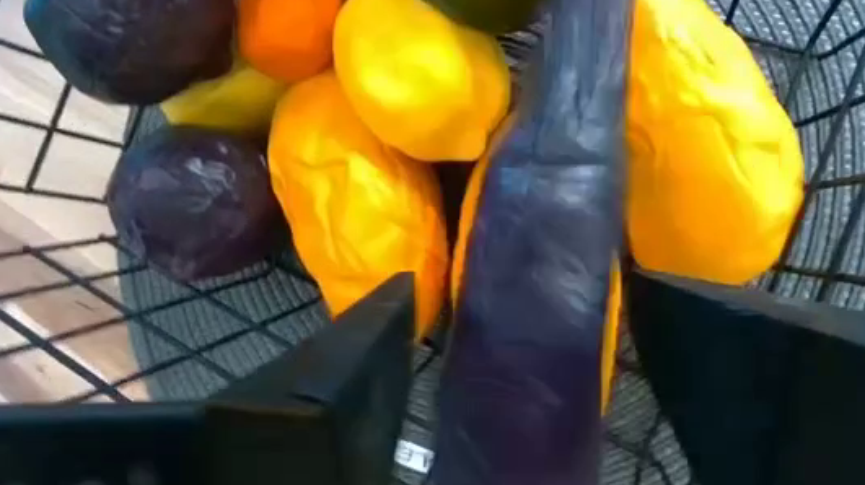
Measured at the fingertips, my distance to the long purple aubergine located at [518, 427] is 26 millimeters.
